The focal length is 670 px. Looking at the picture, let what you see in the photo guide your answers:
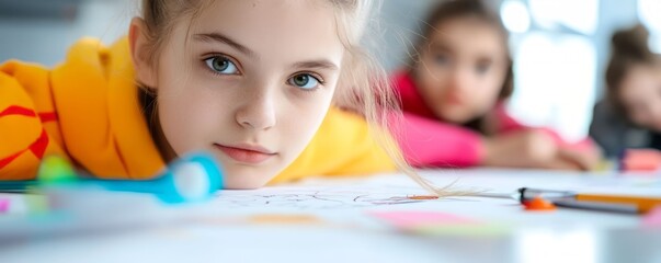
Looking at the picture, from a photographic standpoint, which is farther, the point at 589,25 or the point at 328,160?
the point at 589,25

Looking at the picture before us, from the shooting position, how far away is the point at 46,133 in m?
0.61

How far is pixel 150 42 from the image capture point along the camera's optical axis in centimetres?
61

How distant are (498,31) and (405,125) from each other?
0.49 meters

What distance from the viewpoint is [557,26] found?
2.19 m

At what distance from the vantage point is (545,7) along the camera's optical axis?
219 centimetres

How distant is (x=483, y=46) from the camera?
138 cm

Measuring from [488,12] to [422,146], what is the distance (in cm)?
48

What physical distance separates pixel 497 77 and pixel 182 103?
100 centimetres

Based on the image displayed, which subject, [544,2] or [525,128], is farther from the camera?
[544,2]

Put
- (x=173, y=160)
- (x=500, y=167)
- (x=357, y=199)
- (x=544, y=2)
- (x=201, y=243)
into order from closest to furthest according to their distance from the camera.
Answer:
(x=201, y=243) → (x=357, y=199) → (x=173, y=160) → (x=500, y=167) → (x=544, y=2)

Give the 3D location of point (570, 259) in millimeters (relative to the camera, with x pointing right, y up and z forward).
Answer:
(100, -53, 279)

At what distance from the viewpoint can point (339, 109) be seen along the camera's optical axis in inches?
36.6

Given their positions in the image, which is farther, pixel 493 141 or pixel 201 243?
pixel 493 141

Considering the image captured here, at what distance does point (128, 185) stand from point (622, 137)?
153 cm

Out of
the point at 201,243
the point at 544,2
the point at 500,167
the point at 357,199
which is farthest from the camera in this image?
the point at 544,2

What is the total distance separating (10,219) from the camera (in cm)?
32

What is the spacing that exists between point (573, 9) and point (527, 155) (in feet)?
4.03

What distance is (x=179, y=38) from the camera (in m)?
0.56

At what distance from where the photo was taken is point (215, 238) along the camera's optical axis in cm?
30

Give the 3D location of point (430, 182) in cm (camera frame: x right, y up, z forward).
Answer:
(10, -5, 67)

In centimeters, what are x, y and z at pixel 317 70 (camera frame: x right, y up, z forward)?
(-1, 5, 56)

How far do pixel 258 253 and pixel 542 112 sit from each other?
2094 millimetres
